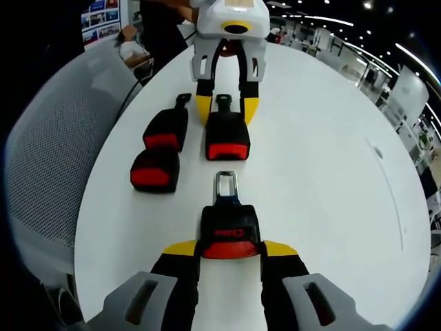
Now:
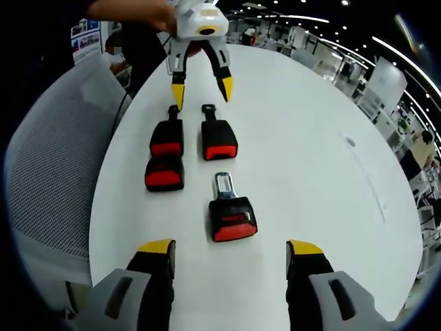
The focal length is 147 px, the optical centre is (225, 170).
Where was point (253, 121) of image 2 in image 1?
[273, 116]
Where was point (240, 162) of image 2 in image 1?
[251, 162]
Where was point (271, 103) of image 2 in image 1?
[295, 99]
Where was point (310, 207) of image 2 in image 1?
[330, 231]
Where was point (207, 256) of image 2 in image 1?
hidden
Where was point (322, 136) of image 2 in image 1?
[349, 142]
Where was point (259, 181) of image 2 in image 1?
[272, 191]
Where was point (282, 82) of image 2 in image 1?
[307, 80]
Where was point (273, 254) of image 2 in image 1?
hidden
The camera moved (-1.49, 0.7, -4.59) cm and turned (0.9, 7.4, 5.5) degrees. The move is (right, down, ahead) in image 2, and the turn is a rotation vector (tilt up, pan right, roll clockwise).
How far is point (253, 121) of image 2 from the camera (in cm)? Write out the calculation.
Same point in image 1: (273, 116)
Lens distortion: too large to triangulate
Estimated depth ≈ 29.6 cm
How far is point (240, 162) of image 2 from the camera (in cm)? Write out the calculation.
Same point in image 1: (251, 162)
Lens distortion: small
Without the rotation = (251, 162) rotated by (-0.9, -7.4, -5.5) degrees = (231, 163)
Disparity in x = 231 − 240 = -9 px, too small to triangulate
Estimated depth ≈ 23.0 cm
